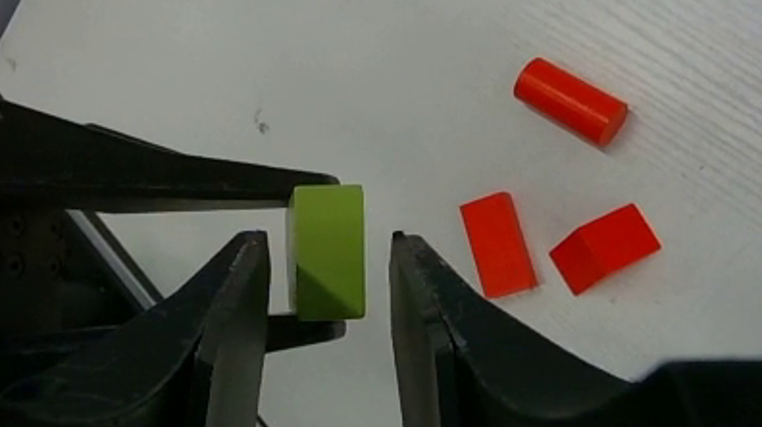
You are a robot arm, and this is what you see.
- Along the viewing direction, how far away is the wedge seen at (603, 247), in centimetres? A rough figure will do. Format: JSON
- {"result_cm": 35}
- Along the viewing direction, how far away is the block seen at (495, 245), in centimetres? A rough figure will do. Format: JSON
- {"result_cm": 39}
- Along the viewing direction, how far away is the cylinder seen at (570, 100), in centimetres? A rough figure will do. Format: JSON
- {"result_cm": 37}
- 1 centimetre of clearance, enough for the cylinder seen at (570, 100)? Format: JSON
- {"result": false}
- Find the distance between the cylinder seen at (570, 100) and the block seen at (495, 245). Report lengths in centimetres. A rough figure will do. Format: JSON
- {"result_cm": 8}
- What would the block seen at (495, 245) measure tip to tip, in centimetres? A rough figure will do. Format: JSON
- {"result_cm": 5}
